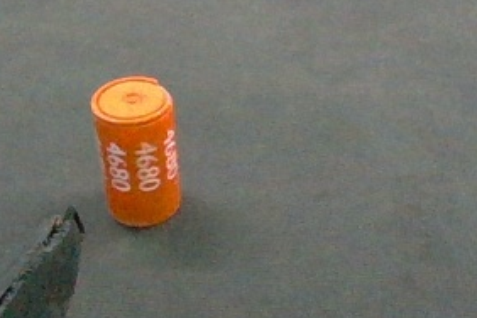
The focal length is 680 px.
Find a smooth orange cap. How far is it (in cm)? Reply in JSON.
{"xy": [132, 100], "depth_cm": 38.4}
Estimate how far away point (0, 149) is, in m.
0.473
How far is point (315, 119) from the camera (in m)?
0.515
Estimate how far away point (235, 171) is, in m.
0.457
